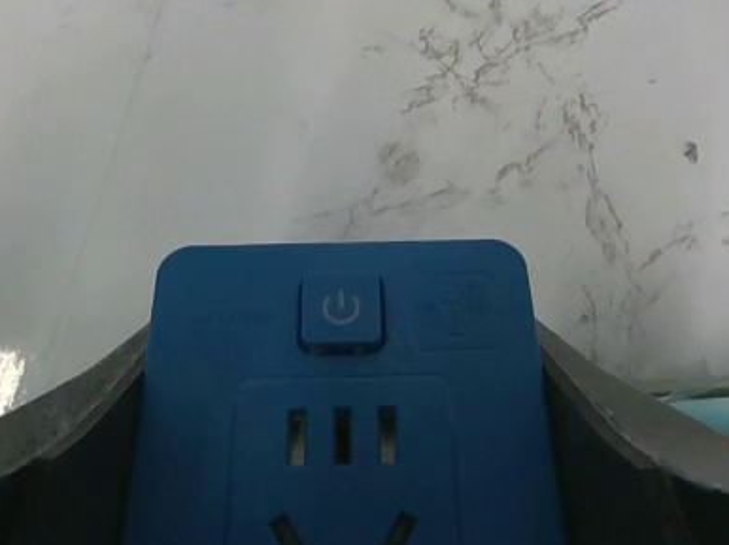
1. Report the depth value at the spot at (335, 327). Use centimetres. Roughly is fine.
11 centimetres
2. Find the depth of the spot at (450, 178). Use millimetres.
222 millimetres
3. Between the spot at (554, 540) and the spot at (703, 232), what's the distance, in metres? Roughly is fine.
0.16 metres
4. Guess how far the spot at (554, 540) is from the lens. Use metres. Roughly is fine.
0.10 metres
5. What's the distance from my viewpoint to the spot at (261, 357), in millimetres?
110 millimetres
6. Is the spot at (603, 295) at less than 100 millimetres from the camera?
no
